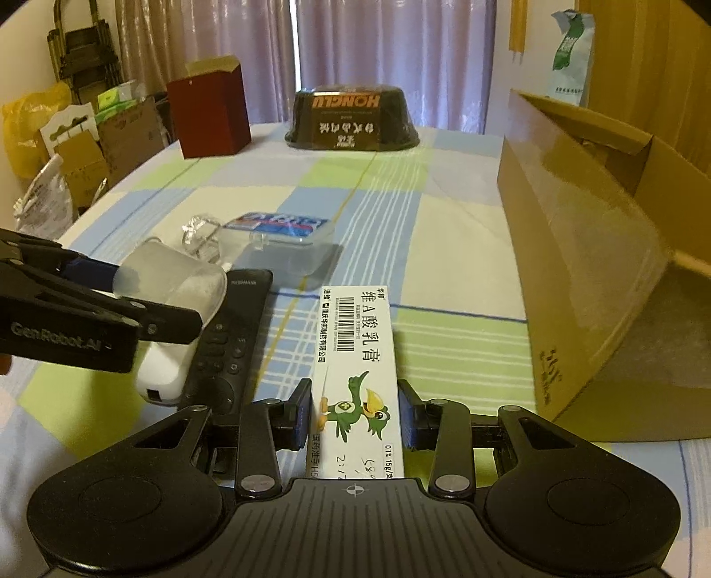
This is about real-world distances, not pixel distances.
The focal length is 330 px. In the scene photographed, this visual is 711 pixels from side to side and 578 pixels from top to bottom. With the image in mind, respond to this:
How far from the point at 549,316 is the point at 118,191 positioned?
1.915 ft

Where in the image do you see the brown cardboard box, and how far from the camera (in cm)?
[591, 249], 12.2 cm

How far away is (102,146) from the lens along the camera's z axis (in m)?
0.754

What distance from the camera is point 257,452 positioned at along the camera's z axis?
6.7 cm

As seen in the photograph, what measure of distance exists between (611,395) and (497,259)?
175mm

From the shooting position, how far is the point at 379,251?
0.275m

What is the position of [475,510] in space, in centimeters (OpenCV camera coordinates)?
(2.3, 3.8, 5.1)

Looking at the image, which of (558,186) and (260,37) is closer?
(558,186)

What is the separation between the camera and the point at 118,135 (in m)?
0.821

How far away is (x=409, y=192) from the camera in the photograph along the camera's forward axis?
34.8cm

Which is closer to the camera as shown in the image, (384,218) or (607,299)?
(607,299)

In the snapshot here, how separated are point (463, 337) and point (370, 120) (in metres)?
0.353

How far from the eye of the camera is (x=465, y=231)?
0.296 m

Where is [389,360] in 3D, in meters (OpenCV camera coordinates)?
(0.014, 0.022, 0.137)

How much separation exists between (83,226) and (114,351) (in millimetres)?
427

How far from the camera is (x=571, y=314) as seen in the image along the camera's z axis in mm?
141

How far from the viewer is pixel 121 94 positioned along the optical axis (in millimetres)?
884

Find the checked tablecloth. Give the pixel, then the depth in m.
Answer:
(449, 249), 0.277 m

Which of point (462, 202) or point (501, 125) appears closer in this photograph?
point (462, 202)

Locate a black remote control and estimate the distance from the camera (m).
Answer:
(231,343), 0.193 m
